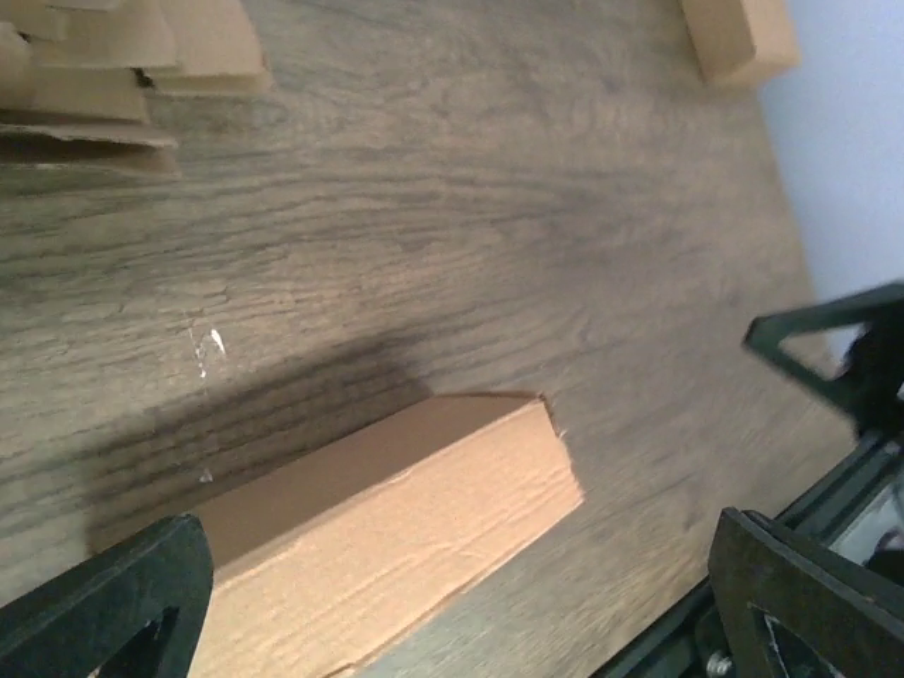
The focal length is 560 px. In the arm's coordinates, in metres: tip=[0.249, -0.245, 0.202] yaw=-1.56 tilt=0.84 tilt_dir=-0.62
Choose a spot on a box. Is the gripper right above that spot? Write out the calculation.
Box: at (349, 544)
Spot straight below the gripper: (255, 500)
Offset right in the picture ~ 0.021 m
Offset up in the picture ~ -0.012 m
Picture right, in the arm's axes = (cos(yaw), sin(yaw)) = (cos(-1.56), sin(-1.56)) = (0.011, -1.000)
Picture up, in the arm's axes = (-sin(yaw), cos(yaw)) = (1.000, 0.011)
Move = offset right * picture right + offset up * picture up = 0.021 * (0.011, -1.000) + (-0.012) * (1.000, 0.011) = (-0.012, -0.021) m
New position = tip + move = (0.249, -0.245) + (-0.012, -0.021) = (0.237, -0.266) m
Length of the move = sqrt((-0.012)**2 + (-0.021)**2) = 0.024 m
Lined up (within 0.02 m)? 0.024 >= 0.02, so no
